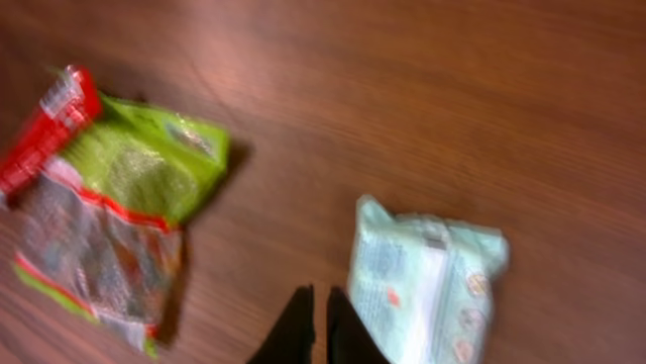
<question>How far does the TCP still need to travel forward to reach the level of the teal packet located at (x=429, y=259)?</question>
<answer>77 mm.</answer>
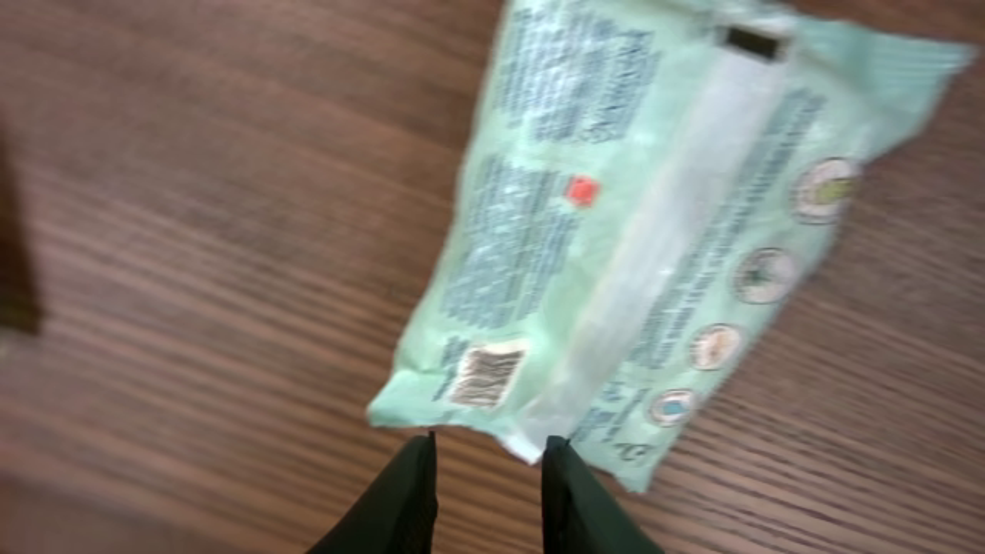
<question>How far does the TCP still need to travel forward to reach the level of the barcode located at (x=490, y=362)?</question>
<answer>37 mm.</answer>
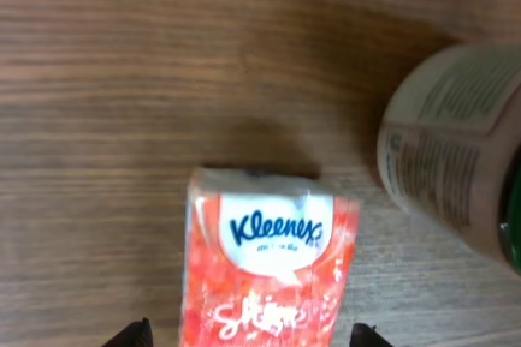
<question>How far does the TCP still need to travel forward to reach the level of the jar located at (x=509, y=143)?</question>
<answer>13 mm.</answer>
